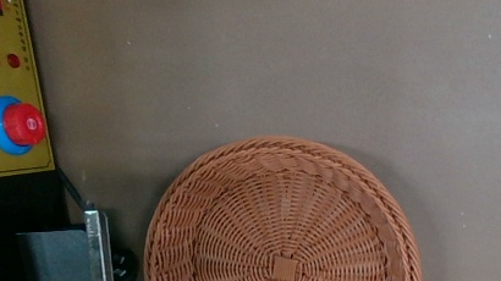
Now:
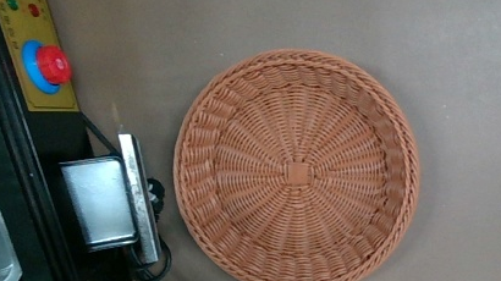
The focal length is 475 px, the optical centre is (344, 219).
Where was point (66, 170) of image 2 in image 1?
[23, 241]
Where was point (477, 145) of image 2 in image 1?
[494, 262]
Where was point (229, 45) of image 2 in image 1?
[225, 117]
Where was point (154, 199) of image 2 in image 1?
[124, 275]
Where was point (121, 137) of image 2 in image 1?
[87, 213]
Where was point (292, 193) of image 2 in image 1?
out of view
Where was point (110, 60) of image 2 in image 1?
[96, 117]
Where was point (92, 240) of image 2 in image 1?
out of view
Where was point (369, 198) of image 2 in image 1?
out of view
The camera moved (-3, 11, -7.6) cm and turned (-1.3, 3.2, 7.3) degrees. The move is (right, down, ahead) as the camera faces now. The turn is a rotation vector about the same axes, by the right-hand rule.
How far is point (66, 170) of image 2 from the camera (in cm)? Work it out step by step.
Match in image 1: (23, 241)
Lens distortion: small
Without the rotation = (23, 241) rotated by (1.3, -3.2, -7.3) degrees = (-11, 275)
Parallax in y = 275 − 170 = 105 px
Pixels from centre = 275 − 219 = 56 px
Depth = (focal length × move down − pixels from centre × move ahead) ÷ parallax = (475 × 11 − 56 × (-7.6)) ÷ 105 = (5225 − (-425.6)) ÷ 105 = 5650.6 ÷ 105 = 53.8 cm
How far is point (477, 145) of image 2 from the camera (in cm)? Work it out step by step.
Match in image 1: (494, 262)
Lens distortion: small
Without the rotation = (494, 262) rotated by (1.3, -3.2, -7.3) degrees = (469, 233)
Parallax in y = 233 − 145 = 88 px
Pixels from centre = 233 − 219 = 14 px
Depth = (focal length × move down − pixels from centre × move ahead) ÷ parallax = (475 × 11 − 14 × (-7.6)) ÷ 88 = (5225 − (-106.4)) ÷ 88 = 5331.4 ÷ 88 = 60.6 cm
